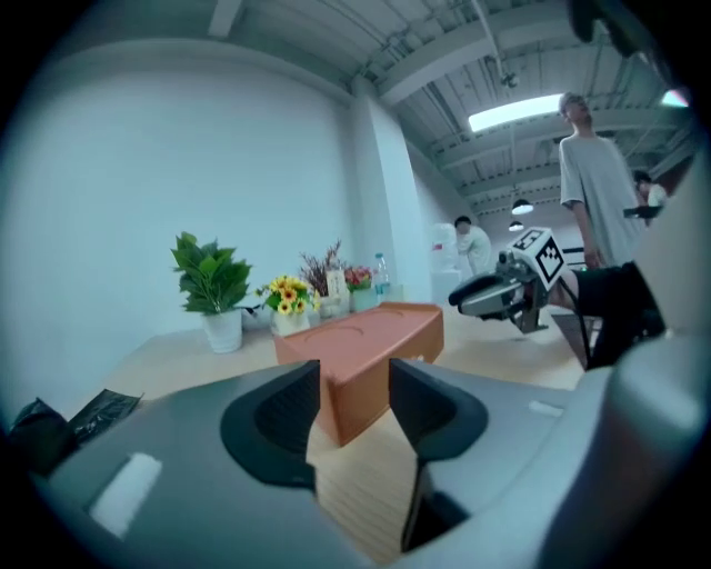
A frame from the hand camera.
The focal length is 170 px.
- For this image, determine the depth of the spot at [303, 303].
- 42.6cm
- The spot at [244, 340] to the spot at [310, 271], how far?
- 31.7cm
- Estimate depth: the spot at [418, 341].
- 21.2cm
- Need the farther of the spot at [399, 190] and the spot at [414, 311] from the camera.
- the spot at [399, 190]
- The spot at [450, 248] — depth?
- 154.8cm
- Does the box at [378, 332] fall at a range of less than 10cm from the camera?
- no
